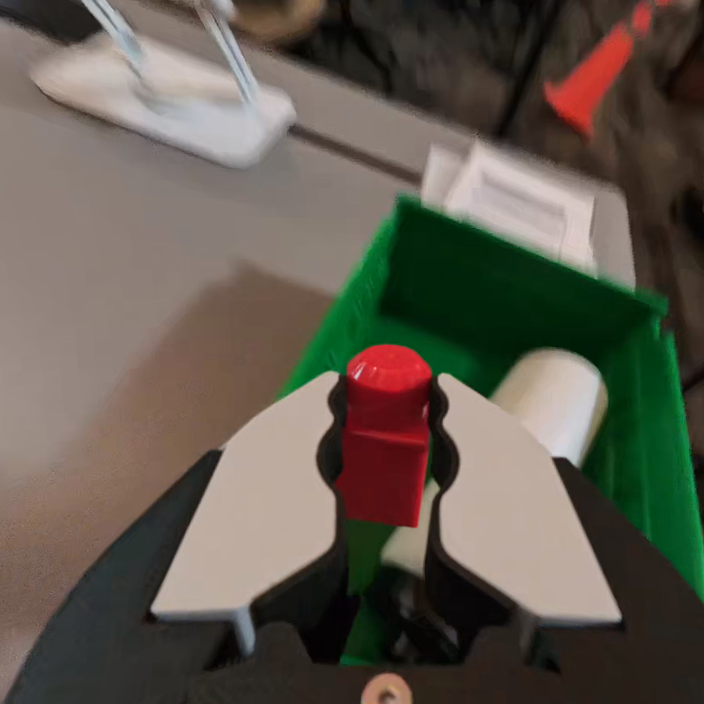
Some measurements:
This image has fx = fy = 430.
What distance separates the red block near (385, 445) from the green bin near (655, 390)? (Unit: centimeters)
~22.5 cm.
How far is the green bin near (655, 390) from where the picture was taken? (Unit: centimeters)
~26.1 cm.
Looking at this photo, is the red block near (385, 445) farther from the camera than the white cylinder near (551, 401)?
No.
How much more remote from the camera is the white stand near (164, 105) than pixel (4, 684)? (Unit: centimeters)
~31.7 cm.
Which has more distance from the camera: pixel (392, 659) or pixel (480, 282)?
Pixel (480, 282).
